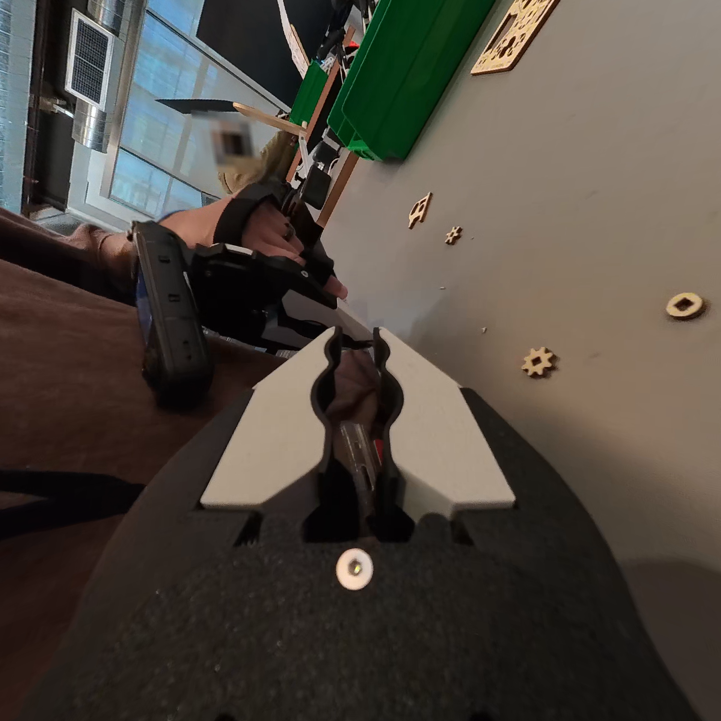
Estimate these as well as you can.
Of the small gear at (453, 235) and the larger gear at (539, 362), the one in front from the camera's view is the larger gear.
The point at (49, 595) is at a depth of 12.4 cm.
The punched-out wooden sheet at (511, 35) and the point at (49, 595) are 49.6 cm apart.
